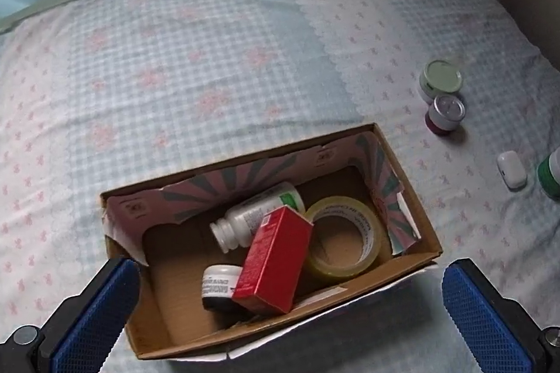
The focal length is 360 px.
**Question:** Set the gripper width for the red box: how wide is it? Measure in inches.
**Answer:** 2.2

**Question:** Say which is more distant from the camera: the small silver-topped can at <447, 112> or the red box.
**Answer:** small silver-topped can

